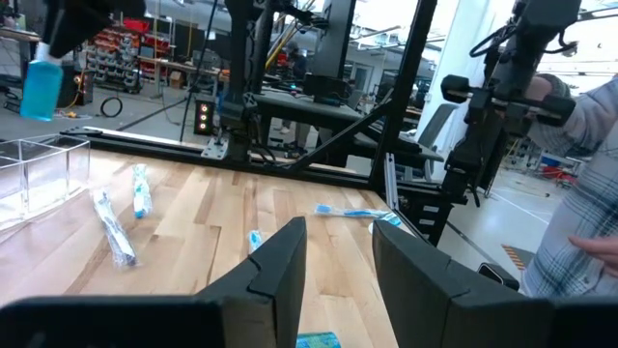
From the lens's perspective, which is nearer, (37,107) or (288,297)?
(288,297)

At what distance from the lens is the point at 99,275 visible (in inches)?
11.57

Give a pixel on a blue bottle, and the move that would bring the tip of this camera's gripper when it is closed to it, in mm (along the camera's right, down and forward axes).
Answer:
(41, 85), offset (-325, -125, 250)

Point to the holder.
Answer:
(39, 172)

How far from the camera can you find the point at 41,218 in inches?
13.80

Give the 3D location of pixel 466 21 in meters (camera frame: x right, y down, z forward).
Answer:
(1.517, -1.519, 3.032)

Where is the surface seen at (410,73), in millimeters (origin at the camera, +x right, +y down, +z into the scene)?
(223, -232, 702)

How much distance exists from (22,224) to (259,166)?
0.364 meters

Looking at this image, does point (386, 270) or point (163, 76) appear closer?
point (386, 270)

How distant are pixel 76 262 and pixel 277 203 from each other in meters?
0.266

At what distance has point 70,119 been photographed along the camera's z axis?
2.856 m

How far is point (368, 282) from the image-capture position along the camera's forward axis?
0.362 m

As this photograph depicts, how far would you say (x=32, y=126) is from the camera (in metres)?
2.584

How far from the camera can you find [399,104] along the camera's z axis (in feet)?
2.405

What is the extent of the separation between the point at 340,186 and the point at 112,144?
439 millimetres

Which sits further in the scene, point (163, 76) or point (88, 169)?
point (163, 76)

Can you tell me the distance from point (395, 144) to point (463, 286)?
74.4 centimetres

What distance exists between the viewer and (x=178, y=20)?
3.620 m

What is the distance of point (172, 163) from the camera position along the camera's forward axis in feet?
1.825
